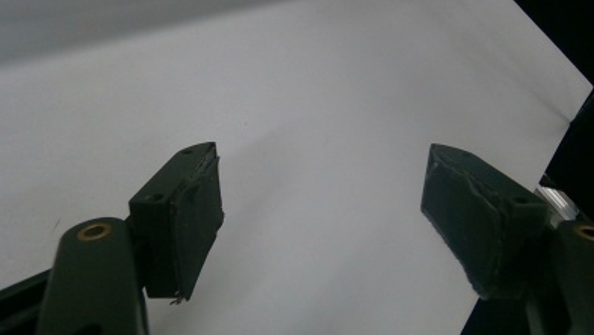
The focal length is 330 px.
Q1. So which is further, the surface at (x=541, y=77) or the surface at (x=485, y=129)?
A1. surface at (x=541, y=77)

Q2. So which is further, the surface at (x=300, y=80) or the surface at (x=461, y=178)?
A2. surface at (x=300, y=80)

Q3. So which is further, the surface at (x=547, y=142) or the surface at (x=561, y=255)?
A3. surface at (x=547, y=142)

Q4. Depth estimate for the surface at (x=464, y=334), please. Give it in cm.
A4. 18.4

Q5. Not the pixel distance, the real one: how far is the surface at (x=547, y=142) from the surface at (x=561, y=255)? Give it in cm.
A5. 33.6

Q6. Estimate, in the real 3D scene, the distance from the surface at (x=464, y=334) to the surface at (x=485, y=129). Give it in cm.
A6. 17.9

